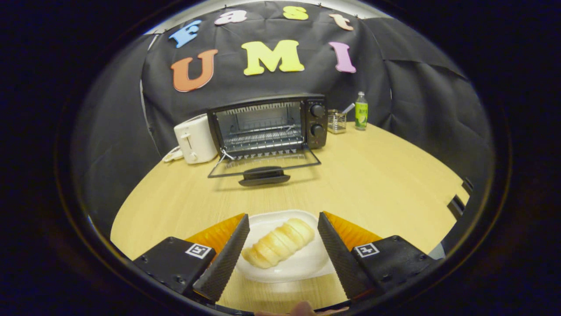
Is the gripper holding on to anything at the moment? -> No, its jaws are open and don't appear to be gripping anything.
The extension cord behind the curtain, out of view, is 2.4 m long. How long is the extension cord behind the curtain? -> The extension cord behind the curtain is 2.4 m long.
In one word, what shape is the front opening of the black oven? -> Rectangular
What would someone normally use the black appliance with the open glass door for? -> Toasting or baking food
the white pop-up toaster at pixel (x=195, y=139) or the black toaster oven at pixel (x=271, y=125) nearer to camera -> the white pop-up toaster
